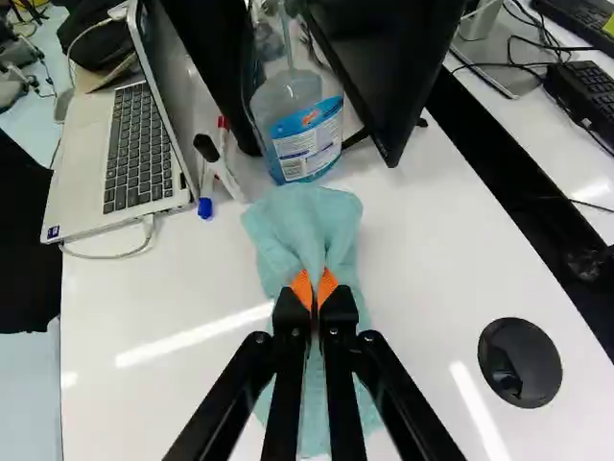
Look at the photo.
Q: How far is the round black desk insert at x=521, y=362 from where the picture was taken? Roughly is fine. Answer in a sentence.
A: Judging by eye, the round black desk insert at x=521, y=362 is 24 cm from the camera.
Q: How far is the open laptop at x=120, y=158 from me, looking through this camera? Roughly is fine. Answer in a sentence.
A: The open laptop at x=120, y=158 appears at a camera distance of 35 cm.
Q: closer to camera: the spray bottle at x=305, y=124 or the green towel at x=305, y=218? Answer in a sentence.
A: The spray bottle at x=305, y=124 and the green towel at x=305, y=218 differ in depth, and the closer of them is the green towel.
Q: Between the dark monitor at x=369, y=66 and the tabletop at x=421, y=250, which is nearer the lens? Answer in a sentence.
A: The tabletop at x=421, y=250 and the dark monitor at x=369, y=66 differ in depth, and the closer of them is the dark monitor.
